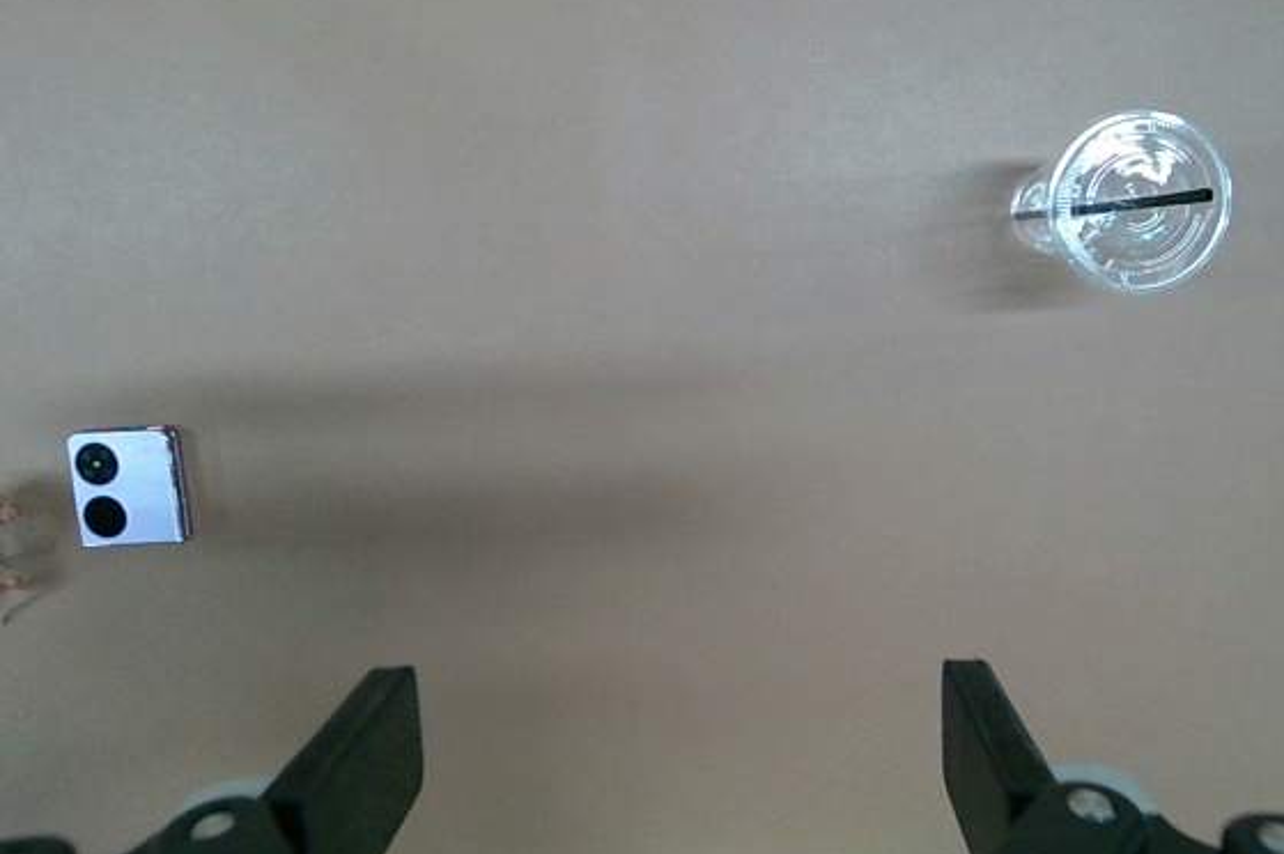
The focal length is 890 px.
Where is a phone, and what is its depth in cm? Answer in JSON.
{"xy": [129, 494], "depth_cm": 64.0}
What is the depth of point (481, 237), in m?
0.626
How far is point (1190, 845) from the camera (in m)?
0.104
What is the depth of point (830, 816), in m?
0.677
